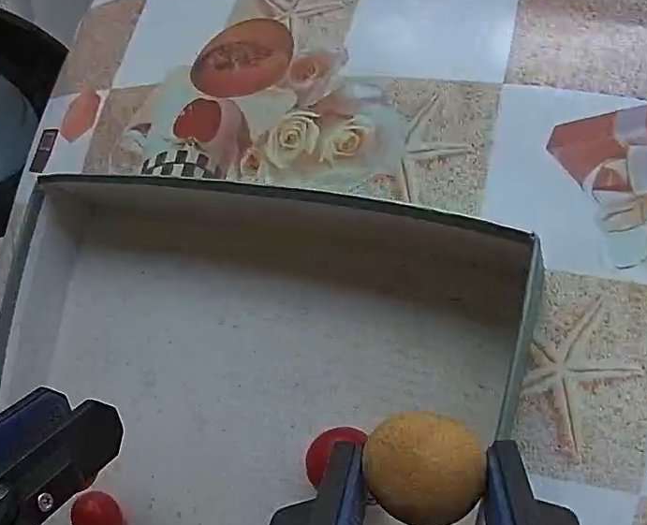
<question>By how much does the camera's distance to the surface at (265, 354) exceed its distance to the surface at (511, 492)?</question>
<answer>11.0 centimeters.</answer>
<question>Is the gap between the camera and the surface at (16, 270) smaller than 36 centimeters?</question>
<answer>Yes.</answer>
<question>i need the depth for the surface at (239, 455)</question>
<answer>19.4 centimeters.</answer>
